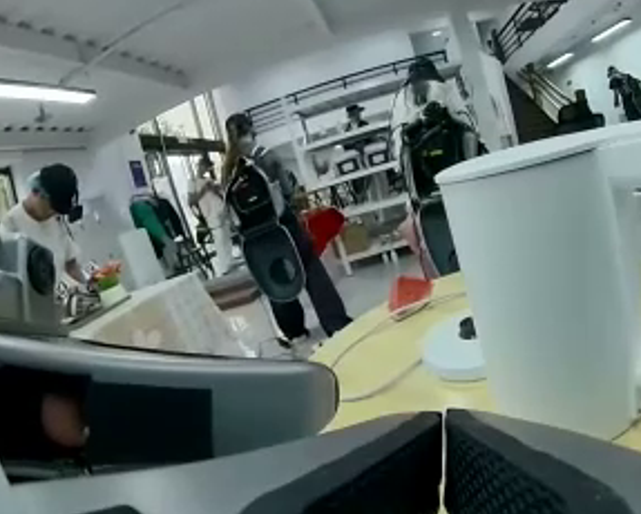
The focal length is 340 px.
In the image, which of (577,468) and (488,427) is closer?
(577,468)

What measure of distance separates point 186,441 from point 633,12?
6.027 metres

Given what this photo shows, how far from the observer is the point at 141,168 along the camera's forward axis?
18.155ft

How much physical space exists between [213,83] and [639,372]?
15.648 feet

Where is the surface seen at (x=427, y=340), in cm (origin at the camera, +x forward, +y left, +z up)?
(41.5, -13.3, -11.0)

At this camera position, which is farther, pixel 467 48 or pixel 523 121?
pixel 523 121

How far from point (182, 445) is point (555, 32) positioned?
5940mm

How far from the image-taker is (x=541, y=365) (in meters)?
0.185

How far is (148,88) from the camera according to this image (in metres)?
3.803

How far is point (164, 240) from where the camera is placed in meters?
5.461

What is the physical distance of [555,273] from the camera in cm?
16.3

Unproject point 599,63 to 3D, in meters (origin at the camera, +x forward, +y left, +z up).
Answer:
(3.343, -3.844, 2.946)

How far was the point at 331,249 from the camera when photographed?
3538 millimetres

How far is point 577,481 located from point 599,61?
585.9 centimetres

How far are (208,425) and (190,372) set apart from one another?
0.015 meters

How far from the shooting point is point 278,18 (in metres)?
3.193

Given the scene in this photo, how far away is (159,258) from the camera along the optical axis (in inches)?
210.57

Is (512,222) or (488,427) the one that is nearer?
(488,427)

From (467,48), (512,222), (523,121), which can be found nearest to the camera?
(512,222)

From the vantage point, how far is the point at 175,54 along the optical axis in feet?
11.370

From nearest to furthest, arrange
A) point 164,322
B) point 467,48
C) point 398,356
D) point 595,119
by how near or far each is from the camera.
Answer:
point 398,356, point 164,322, point 595,119, point 467,48

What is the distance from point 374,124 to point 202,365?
3653 millimetres

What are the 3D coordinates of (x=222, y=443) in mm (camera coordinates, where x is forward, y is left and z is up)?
(92, 29, -50)
